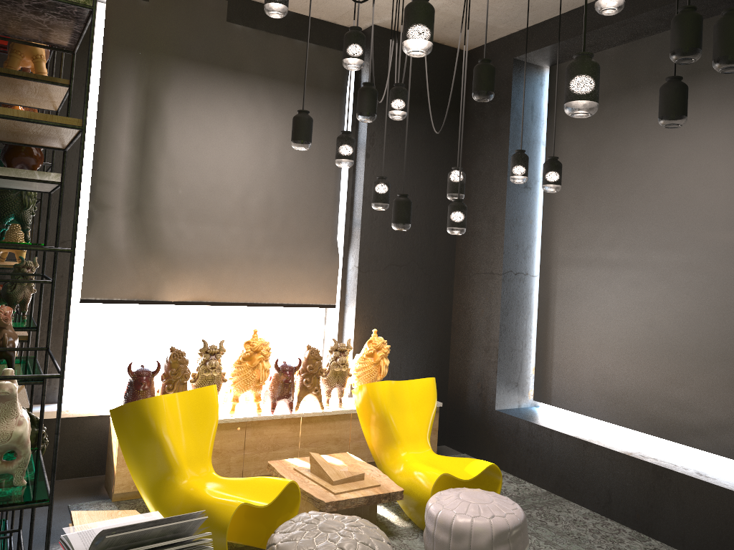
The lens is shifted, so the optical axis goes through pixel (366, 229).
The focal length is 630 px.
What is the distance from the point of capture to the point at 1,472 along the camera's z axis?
1.73 meters

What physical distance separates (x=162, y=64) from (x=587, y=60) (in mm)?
3746

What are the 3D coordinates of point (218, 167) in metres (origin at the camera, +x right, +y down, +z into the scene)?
(-1.25, -0.51, 5.31)

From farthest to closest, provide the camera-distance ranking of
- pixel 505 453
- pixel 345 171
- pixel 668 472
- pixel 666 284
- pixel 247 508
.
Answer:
pixel 345 171
pixel 505 453
pixel 666 284
pixel 668 472
pixel 247 508

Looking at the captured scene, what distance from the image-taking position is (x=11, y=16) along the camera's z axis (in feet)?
6.15

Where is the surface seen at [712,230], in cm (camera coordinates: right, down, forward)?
(246, 1, 452)

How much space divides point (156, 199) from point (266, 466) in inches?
88.5

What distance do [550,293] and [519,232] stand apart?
618mm

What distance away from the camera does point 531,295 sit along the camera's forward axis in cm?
590

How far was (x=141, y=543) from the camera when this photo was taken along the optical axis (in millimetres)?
2258

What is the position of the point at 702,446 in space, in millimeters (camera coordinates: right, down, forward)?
(2358, 1531, 4461)

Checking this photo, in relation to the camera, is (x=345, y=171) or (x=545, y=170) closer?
(x=545, y=170)

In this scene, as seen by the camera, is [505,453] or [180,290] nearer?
[180,290]

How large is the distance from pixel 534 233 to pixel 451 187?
6.14 feet

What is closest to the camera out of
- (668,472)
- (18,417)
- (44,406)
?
(18,417)

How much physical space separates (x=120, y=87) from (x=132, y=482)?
2.91 meters

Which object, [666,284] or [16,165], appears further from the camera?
[666,284]

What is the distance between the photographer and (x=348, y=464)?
14.7ft

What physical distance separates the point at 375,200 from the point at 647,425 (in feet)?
8.94

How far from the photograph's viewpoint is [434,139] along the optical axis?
20.3 ft

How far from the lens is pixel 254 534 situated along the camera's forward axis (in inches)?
150

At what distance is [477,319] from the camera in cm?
595

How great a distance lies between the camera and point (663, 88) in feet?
9.66
